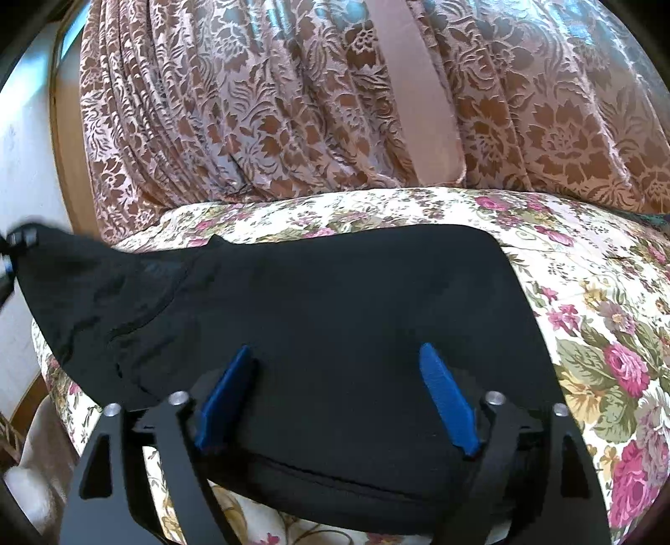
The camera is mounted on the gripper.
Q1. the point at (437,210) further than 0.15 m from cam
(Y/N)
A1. Y

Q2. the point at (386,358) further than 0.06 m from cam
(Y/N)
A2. Y

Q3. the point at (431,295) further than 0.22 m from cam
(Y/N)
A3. N

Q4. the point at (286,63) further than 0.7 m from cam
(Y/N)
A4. N

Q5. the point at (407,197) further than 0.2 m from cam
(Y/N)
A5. Y

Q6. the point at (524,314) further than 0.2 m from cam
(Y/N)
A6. N

